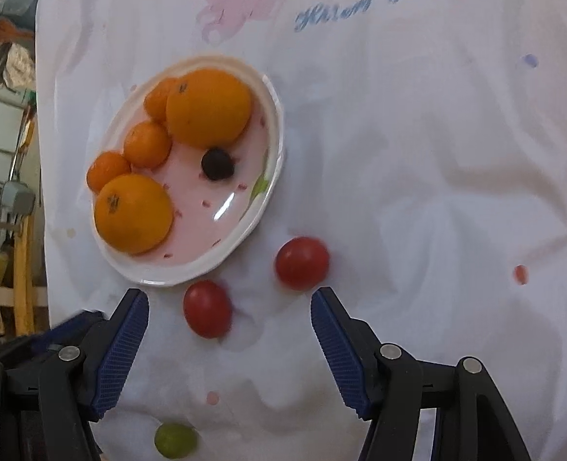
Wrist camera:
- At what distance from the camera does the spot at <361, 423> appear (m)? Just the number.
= 0.134
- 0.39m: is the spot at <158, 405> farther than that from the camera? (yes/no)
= no
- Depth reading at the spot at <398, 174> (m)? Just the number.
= 0.164
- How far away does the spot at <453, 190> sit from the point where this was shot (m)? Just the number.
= 0.150
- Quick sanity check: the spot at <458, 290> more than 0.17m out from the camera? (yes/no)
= no
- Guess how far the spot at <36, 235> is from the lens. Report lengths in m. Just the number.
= 1.285
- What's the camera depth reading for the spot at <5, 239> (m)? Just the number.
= 1.465
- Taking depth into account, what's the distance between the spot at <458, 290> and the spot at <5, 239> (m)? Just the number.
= 2.444
